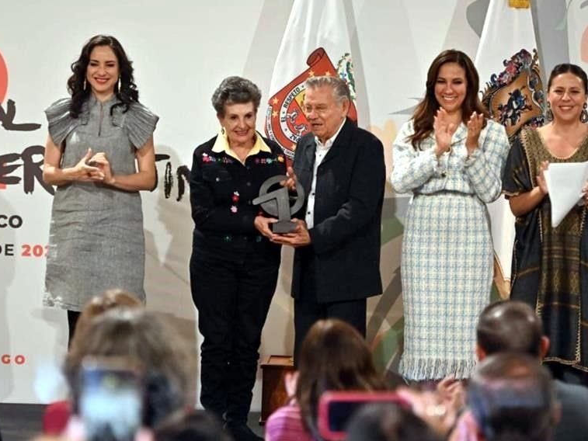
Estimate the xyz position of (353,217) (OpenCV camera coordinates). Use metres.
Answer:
(0.23, -0.01, 9.37)

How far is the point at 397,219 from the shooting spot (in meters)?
11.3

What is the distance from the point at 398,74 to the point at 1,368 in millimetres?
2346

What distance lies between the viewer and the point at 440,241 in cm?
951

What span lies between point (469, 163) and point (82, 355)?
18.4 ft

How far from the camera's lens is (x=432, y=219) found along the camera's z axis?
9.52 meters

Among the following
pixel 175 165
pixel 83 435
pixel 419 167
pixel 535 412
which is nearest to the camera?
pixel 83 435

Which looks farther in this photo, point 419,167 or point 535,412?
point 419,167

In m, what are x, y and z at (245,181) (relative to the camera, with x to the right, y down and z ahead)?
(-0.19, -0.16, 9.56)

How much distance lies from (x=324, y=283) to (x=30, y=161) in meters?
2.39

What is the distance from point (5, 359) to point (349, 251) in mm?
2562

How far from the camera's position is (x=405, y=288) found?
9.69 metres

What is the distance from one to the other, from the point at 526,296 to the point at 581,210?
41 centimetres

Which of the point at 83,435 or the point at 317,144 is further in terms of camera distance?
the point at 317,144

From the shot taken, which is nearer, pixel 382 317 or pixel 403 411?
pixel 403 411

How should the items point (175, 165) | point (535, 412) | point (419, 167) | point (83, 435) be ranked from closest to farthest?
1. point (83, 435)
2. point (535, 412)
3. point (419, 167)
4. point (175, 165)

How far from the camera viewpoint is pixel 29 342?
1146 centimetres

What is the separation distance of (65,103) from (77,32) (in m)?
1.52

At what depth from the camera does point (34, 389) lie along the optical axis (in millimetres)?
11400

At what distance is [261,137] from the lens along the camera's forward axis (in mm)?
9814

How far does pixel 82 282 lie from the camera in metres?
9.78

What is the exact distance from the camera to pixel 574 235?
374 inches

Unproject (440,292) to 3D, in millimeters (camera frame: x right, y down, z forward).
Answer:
(582, 285, 9505)
